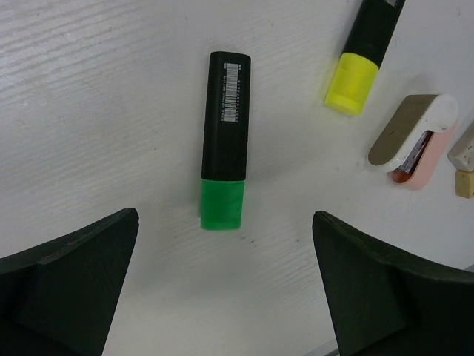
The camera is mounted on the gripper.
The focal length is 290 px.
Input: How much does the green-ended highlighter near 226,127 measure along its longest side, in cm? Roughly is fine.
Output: 10
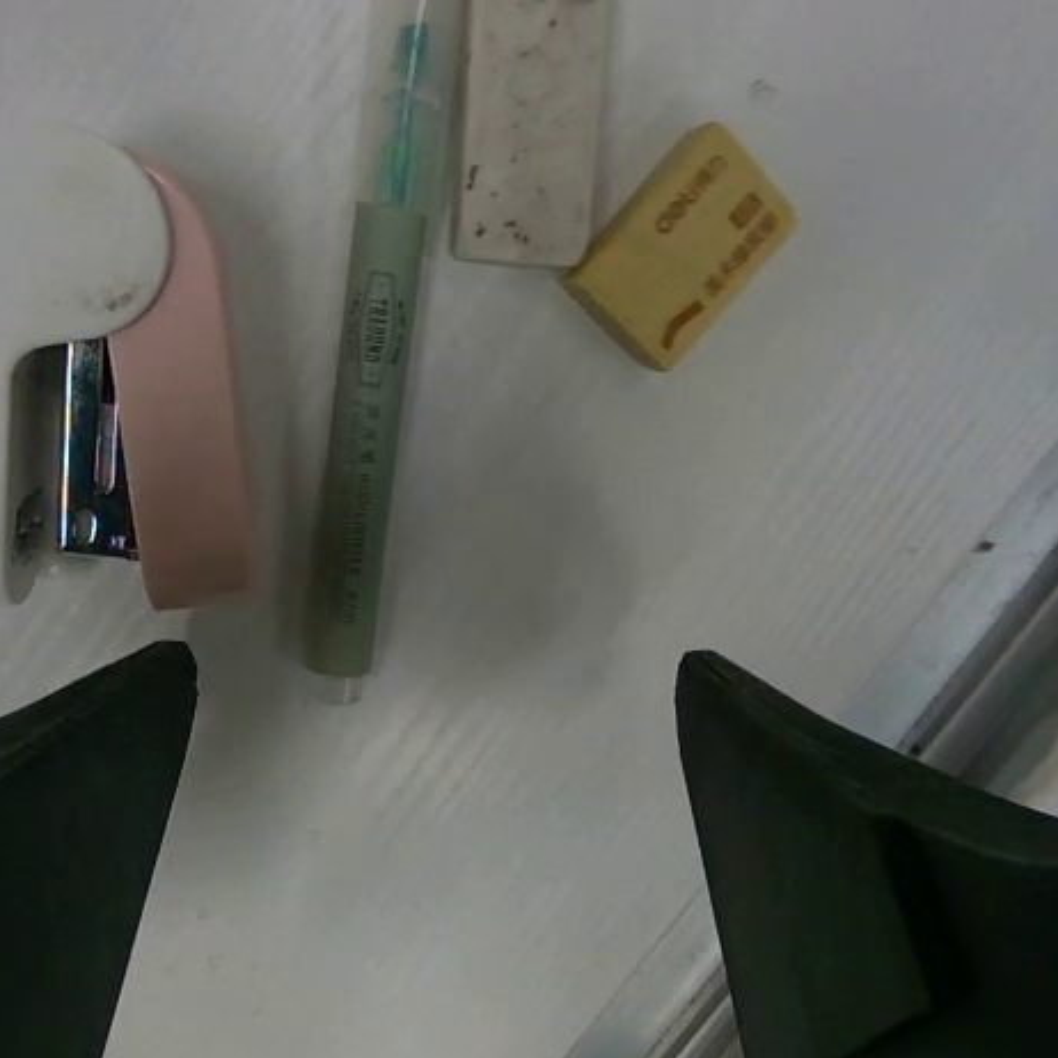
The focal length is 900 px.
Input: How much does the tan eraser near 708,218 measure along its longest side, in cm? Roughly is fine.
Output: 3
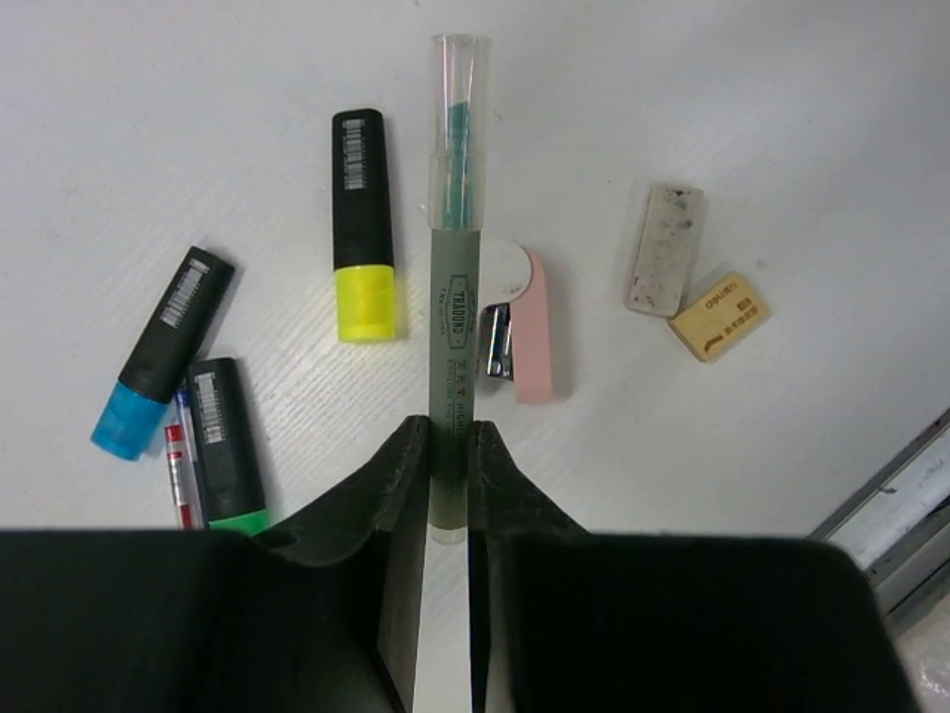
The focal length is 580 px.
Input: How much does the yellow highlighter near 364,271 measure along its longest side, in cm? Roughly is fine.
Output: 10
